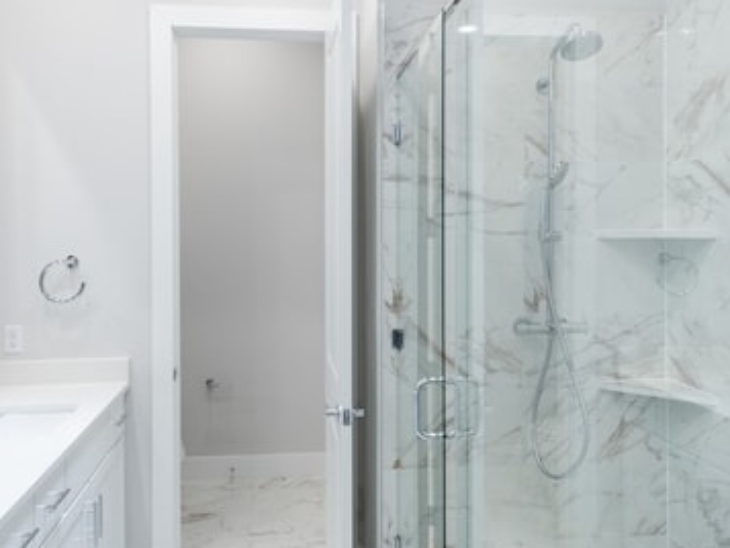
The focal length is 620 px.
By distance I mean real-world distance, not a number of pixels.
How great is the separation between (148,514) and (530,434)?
5.63ft

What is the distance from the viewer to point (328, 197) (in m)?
2.42

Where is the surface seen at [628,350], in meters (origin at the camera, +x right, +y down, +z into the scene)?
(0.59, 0.18, 1.51)

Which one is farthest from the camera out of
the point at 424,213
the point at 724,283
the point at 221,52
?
the point at 221,52

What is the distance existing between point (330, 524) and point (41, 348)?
1.37 meters

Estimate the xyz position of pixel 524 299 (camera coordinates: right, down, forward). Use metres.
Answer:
(0.38, 0.07, 1.58)

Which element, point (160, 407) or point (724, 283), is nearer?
point (724, 283)

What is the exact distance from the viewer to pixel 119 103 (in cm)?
250

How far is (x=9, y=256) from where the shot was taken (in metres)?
2.37

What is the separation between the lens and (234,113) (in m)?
3.78

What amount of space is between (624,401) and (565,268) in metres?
0.34

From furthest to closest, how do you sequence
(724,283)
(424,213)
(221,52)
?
1. (221,52)
2. (424,213)
3. (724,283)

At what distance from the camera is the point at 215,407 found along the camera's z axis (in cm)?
374

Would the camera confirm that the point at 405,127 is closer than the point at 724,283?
No

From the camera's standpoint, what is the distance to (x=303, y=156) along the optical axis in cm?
386

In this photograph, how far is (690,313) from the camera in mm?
1550

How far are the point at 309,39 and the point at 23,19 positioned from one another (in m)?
1.19

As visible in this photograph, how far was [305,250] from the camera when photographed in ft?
12.7

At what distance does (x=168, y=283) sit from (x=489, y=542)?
1.57 metres

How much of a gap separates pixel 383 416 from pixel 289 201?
1851mm

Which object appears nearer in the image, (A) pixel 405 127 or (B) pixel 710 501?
(B) pixel 710 501

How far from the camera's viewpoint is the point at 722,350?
146 centimetres

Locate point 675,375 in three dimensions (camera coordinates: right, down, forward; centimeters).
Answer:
(71, 24, 156)
